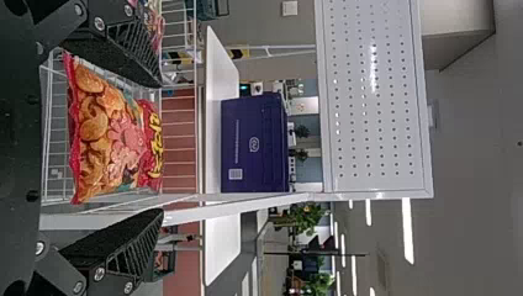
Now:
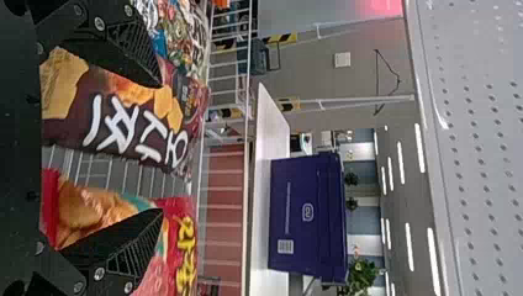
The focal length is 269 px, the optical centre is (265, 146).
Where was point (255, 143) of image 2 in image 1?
[205, 86]
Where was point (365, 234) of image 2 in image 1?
[313, 182]
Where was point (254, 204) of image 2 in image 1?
[207, 137]
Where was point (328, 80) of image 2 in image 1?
[276, 29]
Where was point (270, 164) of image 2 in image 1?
[220, 104]
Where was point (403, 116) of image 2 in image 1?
hidden
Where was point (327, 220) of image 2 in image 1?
[270, 149]
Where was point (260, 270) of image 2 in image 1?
[214, 194]
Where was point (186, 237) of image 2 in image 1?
[155, 123]
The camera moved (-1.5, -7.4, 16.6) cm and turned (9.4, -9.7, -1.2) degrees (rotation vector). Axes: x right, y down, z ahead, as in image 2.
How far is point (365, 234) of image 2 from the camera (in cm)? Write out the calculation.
Same point in image 1: (313, 182)
Lens distortion: small
Without the rotation = (313, 182) rotated by (-9.4, 9.7, 1.2) degrees = (364, 233)
Parallax in x = 364 − 365 = -1 px, too small to triangulate
Depth by eye ≈ 1021.4 cm
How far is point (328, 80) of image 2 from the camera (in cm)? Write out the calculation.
Same point in image 1: (276, 29)
Lens distortion: small
Without the rotation = (276, 29) rotated by (-9.4, 9.7, 1.2) degrees = (323, 77)
Parallax in x = 323 − 328 = -5 px, too small to triangulate
Depth by eye ≈ 220.9 cm
